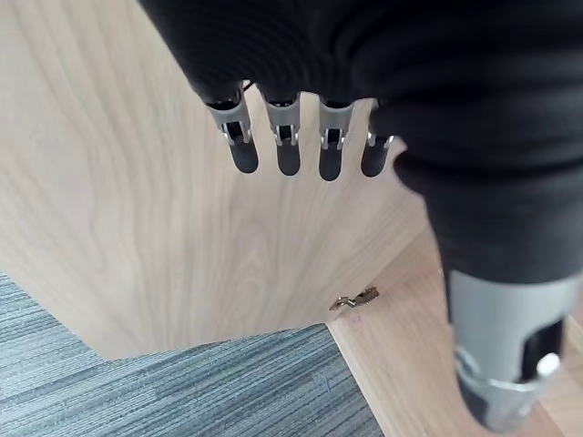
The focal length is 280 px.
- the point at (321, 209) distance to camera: 30.5 cm.
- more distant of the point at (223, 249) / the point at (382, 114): The point at (223, 249).
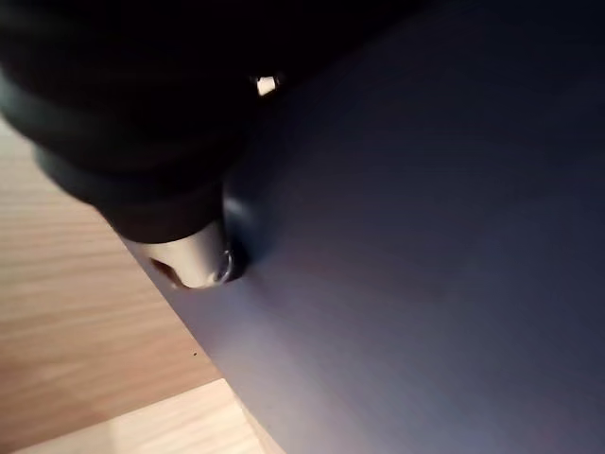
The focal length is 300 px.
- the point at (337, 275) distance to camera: 7.7 cm.
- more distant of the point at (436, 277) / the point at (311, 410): The point at (311, 410).
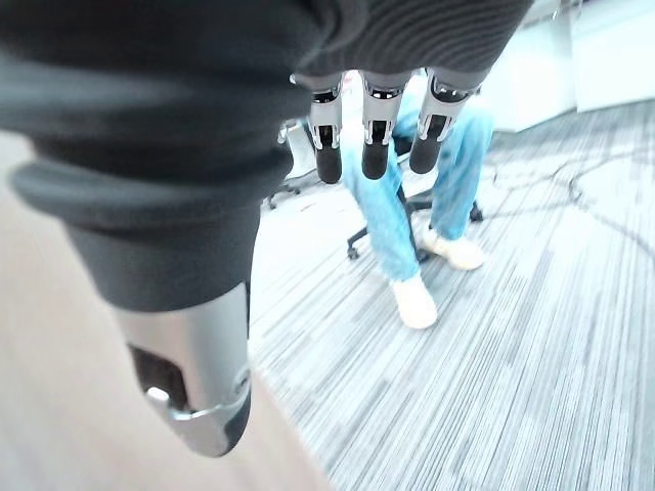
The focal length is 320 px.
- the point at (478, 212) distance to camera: 120.1 cm.
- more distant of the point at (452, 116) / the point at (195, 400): The point at (452, 116).
